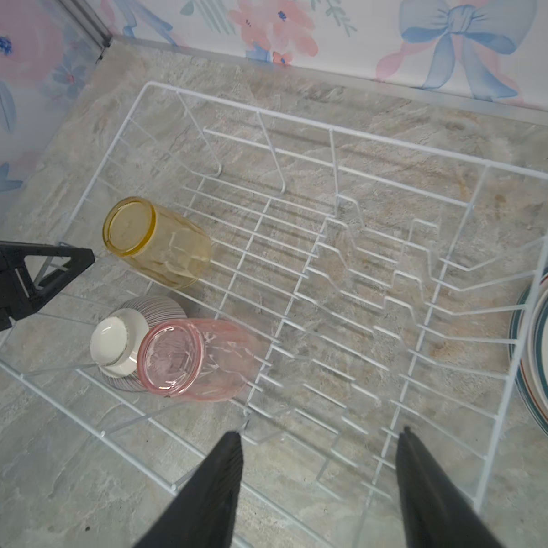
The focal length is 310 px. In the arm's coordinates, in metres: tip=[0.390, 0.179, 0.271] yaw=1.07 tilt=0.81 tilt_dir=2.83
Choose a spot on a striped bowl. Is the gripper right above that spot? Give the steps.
Striped bowl: pixel (126, 341)
Spot straight below the gripper: (362, 404)
Gap right in the image: about -0.225 m
Gap up in the image: about 0.059 m
Image right, in the arm's axes = (cos(yaw), sin(yaw)) = (cos(1.07), sin(1.07)) = (0.480, 0.877)
Image up, in the arm's axes = (-sin(yaw), cos(yaw)) = (-0.877, 0.480)
Move = gap right * image right + gap up * image up = -0.225 * (0.480, 0.877) + 0.059 * (-0.877, 0.480) = (-0.160, -0.169) m
Goal = tip + move = (0.390, 0.179) + (-0.160, -0.169) = (0.230, 0.010) m
Distance to move = sqrt((-0.160)^2 + (-0.169)^2) = 0.233 m
Lined up (within 0.02 m)? 0.233 >= 0.02, so no
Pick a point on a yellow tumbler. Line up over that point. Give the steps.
Yellow tumbler: pixel (155, 241)
Spot straight below the gripper: (362, 404)
Gap right in the image: about -0.195 m
Gap up in the image: about 0.151 m
Image right, in the arm's axes = (cos(yaw), sin(yaw)) = (cos(1.07), sin(1.07)) = (0.480, 0.877)
Image up, in the arm's axes = (-sin(yaw), cos(yaw)) = (-0.877, 0.480)
Move = gap right * image right + gap up * image up = -0.195 * (0.480, 0.877) + 0.151 * (-0.877, 0.480) = (-0.226, -0.099) m
Goal = tip + move = (0.390, 0.179) + (-0.226, -0.099) = (0.164, 0.080) m
Distance to move = sqrt((-0.226)^2 + (-0.099)^2) = 0.247 m
Lined up before the move (within 0.02 m)? 0.247 >= 0.02, so no
